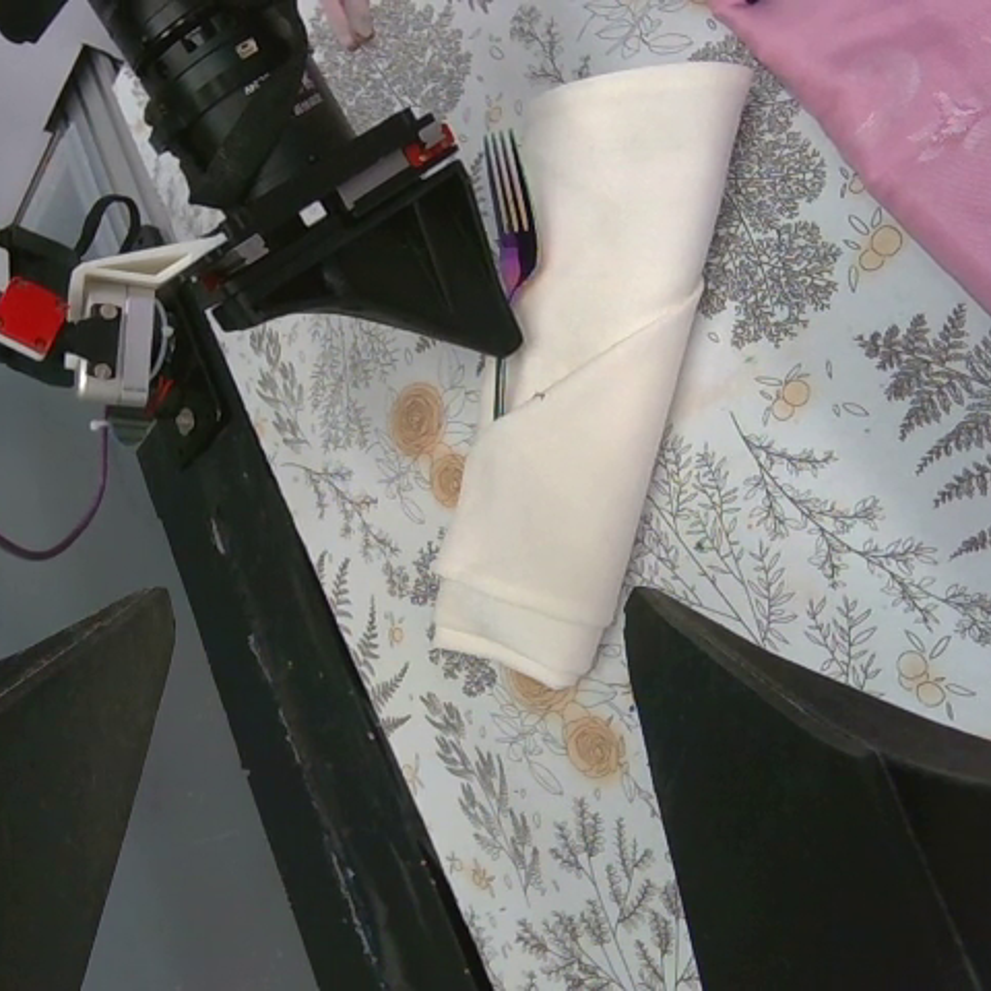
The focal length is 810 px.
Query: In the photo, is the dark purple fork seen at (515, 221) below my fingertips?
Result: No.
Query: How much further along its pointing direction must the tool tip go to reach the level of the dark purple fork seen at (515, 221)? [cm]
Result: 23.6 cm.
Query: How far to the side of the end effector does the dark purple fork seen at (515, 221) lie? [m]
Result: Right 0.048 m.
